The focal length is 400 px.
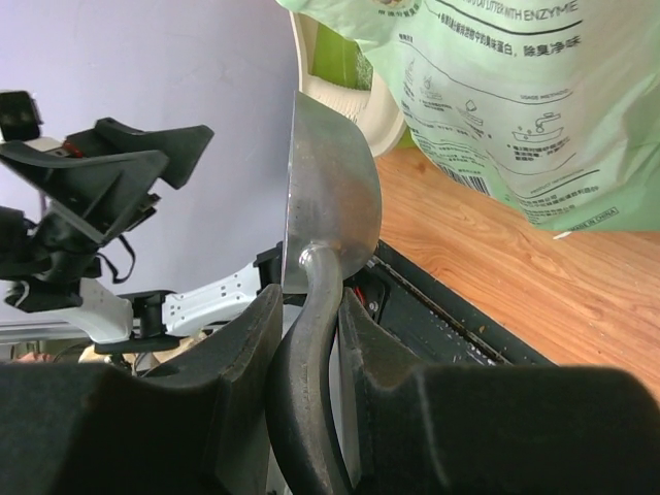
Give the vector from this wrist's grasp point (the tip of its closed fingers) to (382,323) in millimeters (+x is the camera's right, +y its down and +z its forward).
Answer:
(84, 91, 418)

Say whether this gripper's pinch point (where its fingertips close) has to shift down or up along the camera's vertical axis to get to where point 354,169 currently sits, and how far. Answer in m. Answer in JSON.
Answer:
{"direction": "up", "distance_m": 0.049}

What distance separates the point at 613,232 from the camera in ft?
0.978

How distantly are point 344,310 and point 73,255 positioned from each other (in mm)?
365

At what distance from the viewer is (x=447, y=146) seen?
317mm

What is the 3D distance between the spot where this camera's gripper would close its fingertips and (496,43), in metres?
0.143

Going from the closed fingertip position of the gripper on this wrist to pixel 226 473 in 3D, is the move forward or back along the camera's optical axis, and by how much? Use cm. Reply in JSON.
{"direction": "back", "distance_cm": 8.0}

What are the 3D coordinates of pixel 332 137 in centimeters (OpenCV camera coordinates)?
(0.2, -4.3, 16.0)

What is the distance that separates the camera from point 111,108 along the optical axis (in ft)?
2.263

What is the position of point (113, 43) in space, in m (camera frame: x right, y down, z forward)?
(-0.351, -0.332, 0.654)

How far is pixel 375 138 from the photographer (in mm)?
435

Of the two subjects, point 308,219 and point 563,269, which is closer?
point 308,219

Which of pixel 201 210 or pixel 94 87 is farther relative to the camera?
pixel 201 210

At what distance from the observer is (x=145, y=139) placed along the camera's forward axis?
39.3 centimetres

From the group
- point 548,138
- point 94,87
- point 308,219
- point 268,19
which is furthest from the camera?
point 268,19

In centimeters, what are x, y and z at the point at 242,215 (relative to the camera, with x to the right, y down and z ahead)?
(-18.1, -6.4, 86.3)

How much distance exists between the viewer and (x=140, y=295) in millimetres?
664

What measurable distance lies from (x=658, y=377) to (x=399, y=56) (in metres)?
0.297

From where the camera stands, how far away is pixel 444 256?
460 mm

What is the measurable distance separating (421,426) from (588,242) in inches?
13.39

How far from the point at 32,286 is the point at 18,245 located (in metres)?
0.066

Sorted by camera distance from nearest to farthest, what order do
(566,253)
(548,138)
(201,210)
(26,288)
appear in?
(548,138), (566,253), (26,288), (201,210)

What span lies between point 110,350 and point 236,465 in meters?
0.643

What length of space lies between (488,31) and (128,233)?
2.501ft

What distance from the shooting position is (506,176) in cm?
24.4

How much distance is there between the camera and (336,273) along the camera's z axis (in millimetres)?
138

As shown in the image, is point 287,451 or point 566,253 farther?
point 566,253
